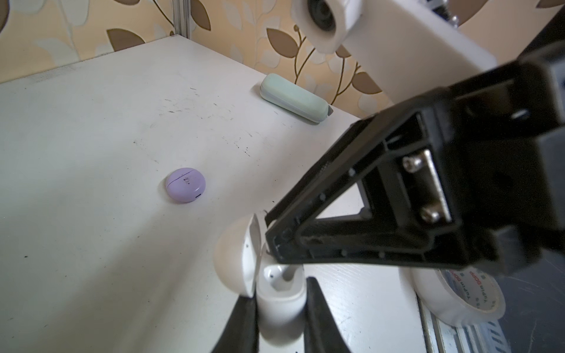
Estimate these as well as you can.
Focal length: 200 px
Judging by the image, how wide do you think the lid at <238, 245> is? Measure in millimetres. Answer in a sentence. To grasp the lid at <238, 245>, the gripper must open about 19 millimetres.
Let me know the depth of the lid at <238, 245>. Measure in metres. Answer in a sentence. The lid at <238, 245> has a depth from the camera of 0.085 metres.
